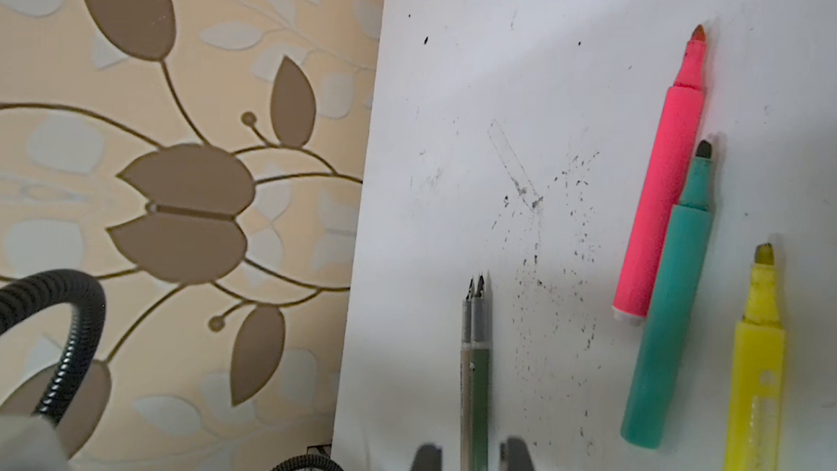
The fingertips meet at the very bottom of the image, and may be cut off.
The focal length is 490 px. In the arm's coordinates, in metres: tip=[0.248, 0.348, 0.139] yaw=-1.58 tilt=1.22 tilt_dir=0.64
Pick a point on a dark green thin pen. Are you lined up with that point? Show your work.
Dark green thin pen: at (475, 372)
Where the gripper would land, going straight down: (806, 439)
Gap right in the image ≈ -0.183 m
Gap up in the image ≈ 0.026 m
Image right, in the arm's axes = (cos(yaw), sin(yaw)) = (cos(-1.58), sin(-1.58)) = (-0.009, -1.000)
Image up, in the arm's axes = (-sin(yaw), cos(yaw)) = (1.000, -0.009)
Move = gap right × image right + gap up × image up = -0.183 × (-0.009, -1.000) + 0.026 × (1.000, -0.009) = (0.028, 0.183) m
New position = tip + move = (0.248, 0.348) + (0.028, 0.183) = (0.276, 0.531) m
Length of the move = √(0.028² + 0.183²) = 0.185 m
Lined up (within 0.02 m)? 0.185 ≥ 0.02, so no
